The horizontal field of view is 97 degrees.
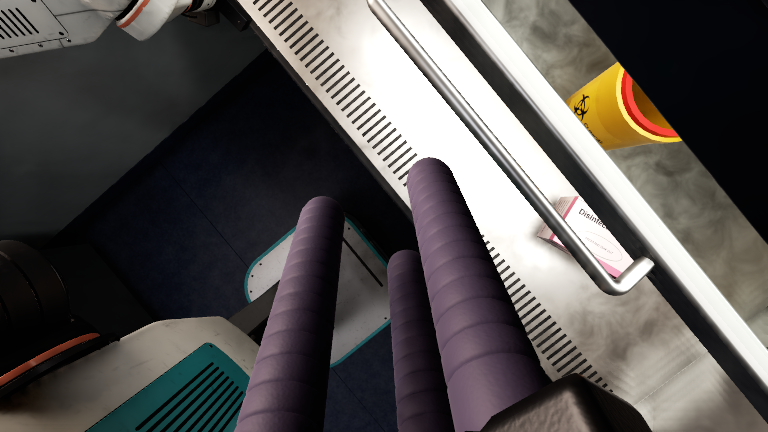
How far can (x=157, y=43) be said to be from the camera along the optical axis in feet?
3.350

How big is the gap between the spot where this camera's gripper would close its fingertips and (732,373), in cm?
26.1

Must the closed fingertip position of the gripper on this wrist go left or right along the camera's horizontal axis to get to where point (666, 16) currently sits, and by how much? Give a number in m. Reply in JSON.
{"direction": "right", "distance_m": 0.085}

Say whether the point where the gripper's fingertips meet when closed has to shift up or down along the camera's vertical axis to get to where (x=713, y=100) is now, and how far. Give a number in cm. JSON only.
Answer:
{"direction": "up", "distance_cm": 3.5}

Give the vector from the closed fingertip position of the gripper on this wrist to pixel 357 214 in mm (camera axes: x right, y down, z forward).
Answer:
(-117, -6, 1358)

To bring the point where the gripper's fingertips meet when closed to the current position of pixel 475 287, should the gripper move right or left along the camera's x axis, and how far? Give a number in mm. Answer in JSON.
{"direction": "right", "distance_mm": 17}

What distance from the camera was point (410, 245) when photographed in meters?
1.496

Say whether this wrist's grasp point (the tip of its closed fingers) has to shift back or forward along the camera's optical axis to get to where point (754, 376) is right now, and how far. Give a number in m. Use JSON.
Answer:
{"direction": "forward", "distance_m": 0.068}

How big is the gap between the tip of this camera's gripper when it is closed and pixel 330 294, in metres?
0.056

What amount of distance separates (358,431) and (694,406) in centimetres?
131.2

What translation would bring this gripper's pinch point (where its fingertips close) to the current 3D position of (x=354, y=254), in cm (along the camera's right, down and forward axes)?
(-10.8, 14.1, 110.3)

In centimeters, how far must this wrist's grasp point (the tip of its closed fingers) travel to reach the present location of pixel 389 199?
135.2

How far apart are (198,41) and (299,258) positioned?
1.315 m

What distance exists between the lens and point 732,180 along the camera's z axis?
120 millimetres

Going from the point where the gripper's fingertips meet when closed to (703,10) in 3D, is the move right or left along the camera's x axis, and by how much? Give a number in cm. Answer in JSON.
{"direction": "right", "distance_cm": 8.8}

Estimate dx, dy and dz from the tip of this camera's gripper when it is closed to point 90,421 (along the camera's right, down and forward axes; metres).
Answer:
(-0.230, 0.162, 0.126)

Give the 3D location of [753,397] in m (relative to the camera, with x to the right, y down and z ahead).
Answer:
(0.239, 0.117, 0.221)

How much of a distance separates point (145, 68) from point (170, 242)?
30.57 inches

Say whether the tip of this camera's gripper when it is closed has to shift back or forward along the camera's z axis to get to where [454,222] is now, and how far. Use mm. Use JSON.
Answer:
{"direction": "back", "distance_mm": 55}

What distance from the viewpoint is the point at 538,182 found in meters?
0.667
